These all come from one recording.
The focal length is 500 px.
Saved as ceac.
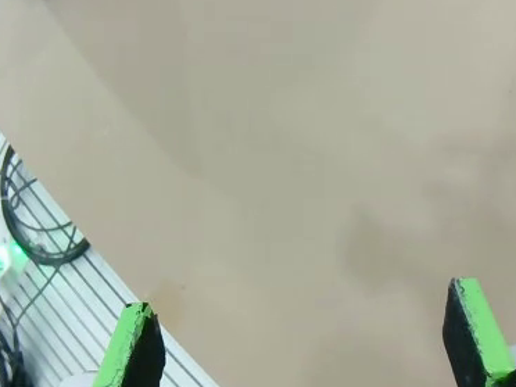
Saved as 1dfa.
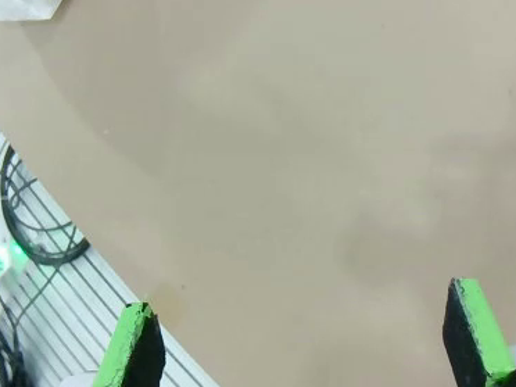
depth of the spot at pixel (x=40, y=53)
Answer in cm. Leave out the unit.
60.7

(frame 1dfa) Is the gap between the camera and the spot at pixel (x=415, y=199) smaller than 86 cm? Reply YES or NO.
YES

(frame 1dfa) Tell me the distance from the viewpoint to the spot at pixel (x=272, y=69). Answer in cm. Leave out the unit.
48.8

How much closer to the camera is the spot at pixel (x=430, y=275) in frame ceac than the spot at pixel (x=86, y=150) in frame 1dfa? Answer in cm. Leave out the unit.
14.6

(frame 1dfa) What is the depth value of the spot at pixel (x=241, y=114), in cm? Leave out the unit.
49.5

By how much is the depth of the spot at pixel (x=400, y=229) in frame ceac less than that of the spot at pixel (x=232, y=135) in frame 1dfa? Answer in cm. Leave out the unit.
6.7

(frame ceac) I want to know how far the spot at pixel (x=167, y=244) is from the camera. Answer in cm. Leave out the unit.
51.1

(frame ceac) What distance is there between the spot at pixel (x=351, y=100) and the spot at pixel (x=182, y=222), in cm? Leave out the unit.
20.7

